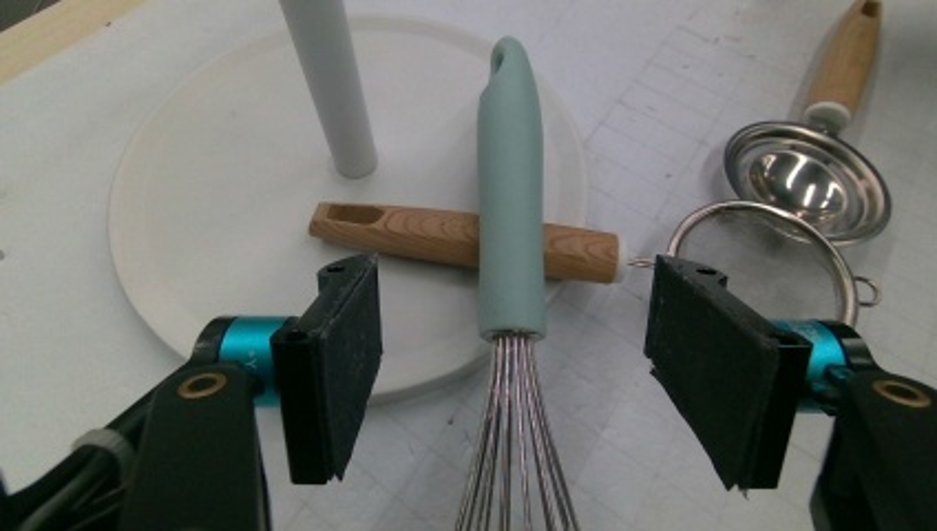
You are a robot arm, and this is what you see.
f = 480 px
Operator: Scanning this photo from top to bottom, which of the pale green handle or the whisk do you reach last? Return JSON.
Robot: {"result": "the pale green handle"}
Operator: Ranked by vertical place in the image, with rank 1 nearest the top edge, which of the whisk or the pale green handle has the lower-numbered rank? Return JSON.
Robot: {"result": "the whisk"}
